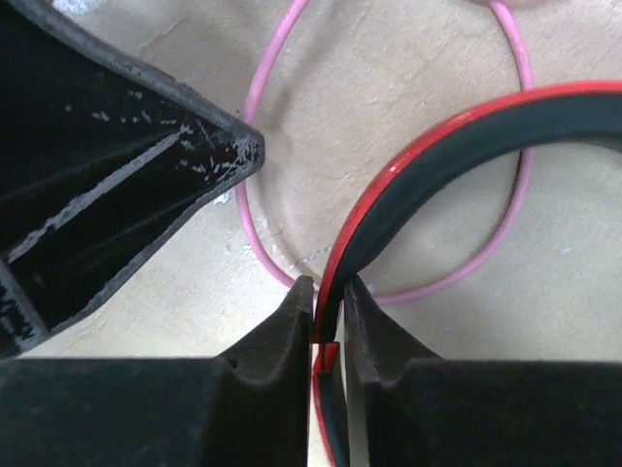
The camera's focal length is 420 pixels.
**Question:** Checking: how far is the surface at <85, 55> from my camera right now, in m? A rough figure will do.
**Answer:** 0.08

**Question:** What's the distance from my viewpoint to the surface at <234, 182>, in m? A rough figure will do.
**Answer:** 0.13

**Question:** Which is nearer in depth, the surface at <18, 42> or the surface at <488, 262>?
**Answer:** surface at <18, 42>

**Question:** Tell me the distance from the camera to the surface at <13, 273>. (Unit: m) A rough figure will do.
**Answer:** 0.08

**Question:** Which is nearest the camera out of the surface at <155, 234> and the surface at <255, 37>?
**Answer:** surface at <155, 234>

